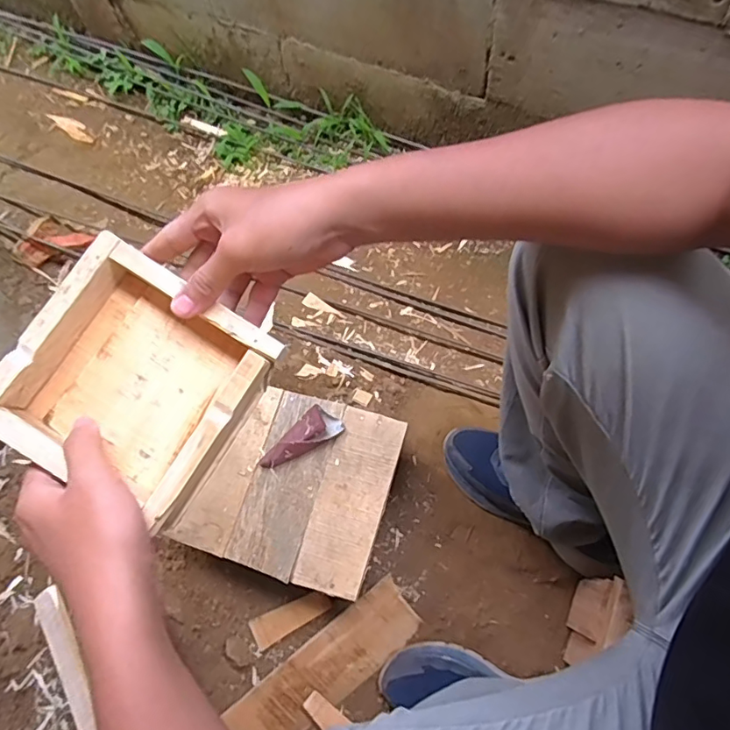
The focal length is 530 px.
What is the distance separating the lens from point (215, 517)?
0.695m

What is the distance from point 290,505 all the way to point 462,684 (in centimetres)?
29.0

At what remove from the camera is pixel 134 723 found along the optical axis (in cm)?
26.6

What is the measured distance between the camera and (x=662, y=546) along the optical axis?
422mm

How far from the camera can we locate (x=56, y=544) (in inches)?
12.11

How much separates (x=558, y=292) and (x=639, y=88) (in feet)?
1.817

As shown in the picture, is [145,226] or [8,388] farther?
[145,226]

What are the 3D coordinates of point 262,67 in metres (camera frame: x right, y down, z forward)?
(-0.217, -0.635, 1.137)

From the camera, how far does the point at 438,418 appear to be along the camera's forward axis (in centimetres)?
82.8

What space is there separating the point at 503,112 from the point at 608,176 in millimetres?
673

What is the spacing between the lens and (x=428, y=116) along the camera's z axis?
99.7 centimetres

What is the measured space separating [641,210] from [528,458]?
371 millimetres

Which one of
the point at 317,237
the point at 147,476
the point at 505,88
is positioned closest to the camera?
the point at 317,237

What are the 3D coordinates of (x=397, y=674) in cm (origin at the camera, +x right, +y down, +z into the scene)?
(4.4, 40.7, 68.8)

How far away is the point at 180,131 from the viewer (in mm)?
1282

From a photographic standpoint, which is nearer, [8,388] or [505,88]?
[8,388]

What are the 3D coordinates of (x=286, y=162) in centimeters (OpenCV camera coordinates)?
(-17.4, -45.3, 118.6)

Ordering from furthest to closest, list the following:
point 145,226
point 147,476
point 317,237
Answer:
point 145,226 > point 147,476 > point 317,237

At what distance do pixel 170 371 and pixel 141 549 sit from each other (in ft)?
0.425

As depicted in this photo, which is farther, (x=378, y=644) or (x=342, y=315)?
(x=342, y=315)

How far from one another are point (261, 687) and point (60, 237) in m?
0.933

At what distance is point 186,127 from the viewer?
1.279 m

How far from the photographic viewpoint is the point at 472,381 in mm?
867
